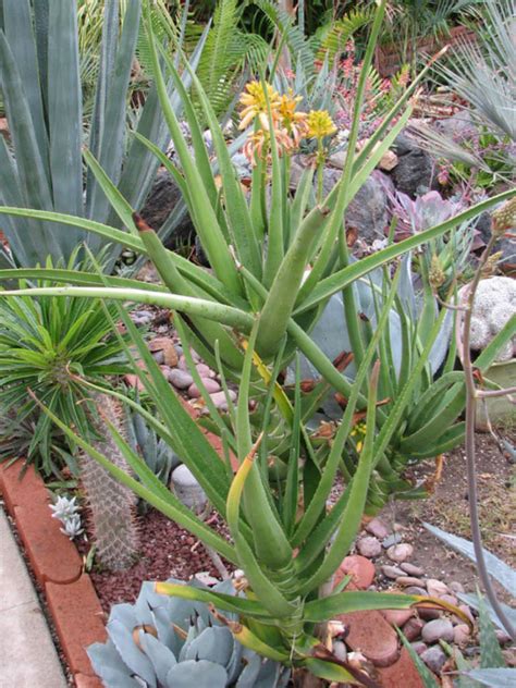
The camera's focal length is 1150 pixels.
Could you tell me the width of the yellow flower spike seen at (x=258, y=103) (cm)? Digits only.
9
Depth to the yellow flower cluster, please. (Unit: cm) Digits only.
261
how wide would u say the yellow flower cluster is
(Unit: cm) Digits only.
22
